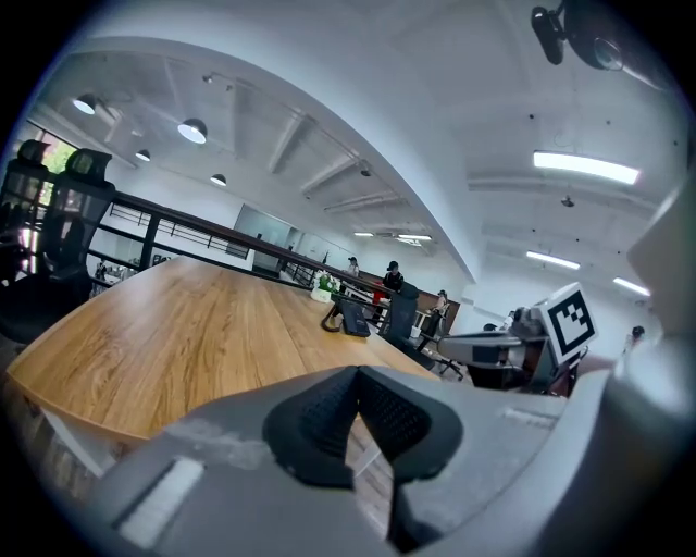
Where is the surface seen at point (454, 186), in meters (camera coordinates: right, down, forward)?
(1.663, -1.505, 2.157)

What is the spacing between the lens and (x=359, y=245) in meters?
6.438

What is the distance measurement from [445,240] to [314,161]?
3.212 meters

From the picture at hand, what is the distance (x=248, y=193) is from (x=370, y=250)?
460.7 cm

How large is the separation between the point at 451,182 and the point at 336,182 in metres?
2.657

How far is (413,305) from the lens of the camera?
176.4 cm

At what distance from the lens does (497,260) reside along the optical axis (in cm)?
374.4

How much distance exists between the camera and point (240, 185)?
3.833 metres

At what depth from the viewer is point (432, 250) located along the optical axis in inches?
203.78

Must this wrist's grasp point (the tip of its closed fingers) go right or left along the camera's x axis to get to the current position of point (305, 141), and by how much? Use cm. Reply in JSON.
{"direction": "left", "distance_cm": 87.7}

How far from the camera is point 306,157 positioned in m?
3.114

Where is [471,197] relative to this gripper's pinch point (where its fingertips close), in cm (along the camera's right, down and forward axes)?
(230.8, -164.3, 240.6)

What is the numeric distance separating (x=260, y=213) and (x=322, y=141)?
311.4 cm

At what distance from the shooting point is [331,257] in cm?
567.1

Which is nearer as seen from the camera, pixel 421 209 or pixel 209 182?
pixel 421 209

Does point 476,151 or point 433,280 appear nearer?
point 476,151

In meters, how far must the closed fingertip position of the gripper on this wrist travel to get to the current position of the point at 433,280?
5.600

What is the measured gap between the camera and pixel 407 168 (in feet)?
4.620

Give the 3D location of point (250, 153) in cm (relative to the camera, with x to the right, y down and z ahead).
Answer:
(-249.6, -321.8, 318.7)

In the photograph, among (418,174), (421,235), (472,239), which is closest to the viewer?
(418,174)

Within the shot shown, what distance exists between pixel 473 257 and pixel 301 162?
4.630m

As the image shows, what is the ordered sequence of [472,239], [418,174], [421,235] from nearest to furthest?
[418,174] < [472,239] < [421,235]

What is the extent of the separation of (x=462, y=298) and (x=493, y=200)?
2.948 metres

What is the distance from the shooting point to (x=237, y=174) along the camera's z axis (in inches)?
143.07

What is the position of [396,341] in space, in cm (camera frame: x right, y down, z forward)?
(49.5, 63.7, 165.0)

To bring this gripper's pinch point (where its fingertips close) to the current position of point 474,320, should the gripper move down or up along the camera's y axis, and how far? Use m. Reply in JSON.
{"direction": "down", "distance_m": 1.085}

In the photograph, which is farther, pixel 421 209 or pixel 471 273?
pixel 471 273
